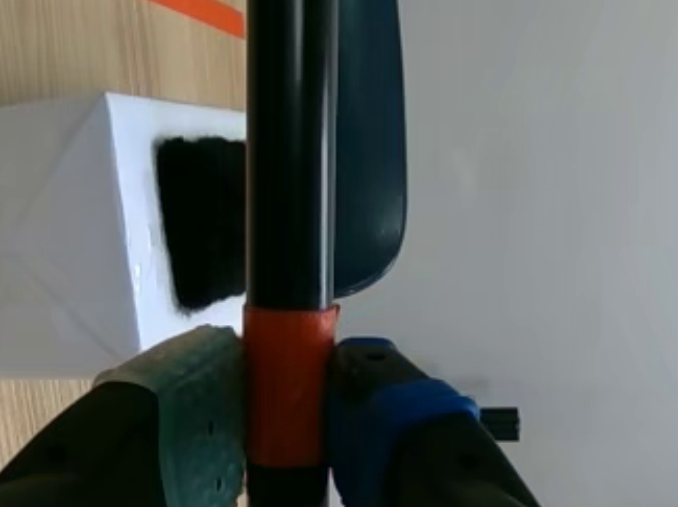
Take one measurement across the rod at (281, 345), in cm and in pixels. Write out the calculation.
Physical span ~ 1.3 cm
Endpoints: (242, 345), (330, 346)
Apparent span = sqrt((330 - 242)**2 + (346 - 345)**2) = 88 px
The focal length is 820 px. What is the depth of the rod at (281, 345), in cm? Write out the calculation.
Depth = focal length * physical span / apparent span = 820 * 1.3 / 88 = 12.1 cm
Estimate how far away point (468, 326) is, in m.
1.85
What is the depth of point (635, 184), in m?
1.51
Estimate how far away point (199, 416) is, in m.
0.11
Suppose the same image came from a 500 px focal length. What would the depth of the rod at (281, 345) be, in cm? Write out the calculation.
Depth = focal length * physical span / apparent span = 500 * 1.3 / 88 = 7.4 cm
